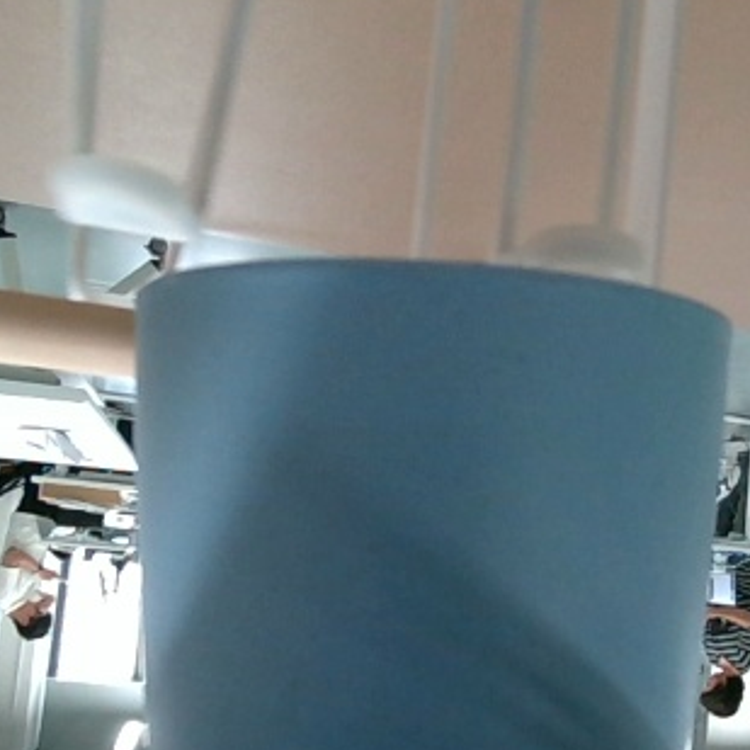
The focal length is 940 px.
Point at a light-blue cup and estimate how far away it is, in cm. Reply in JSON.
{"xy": [430, 474], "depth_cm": 8.9}
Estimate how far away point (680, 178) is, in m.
0.463
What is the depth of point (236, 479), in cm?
9.3
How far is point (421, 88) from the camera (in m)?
0.393
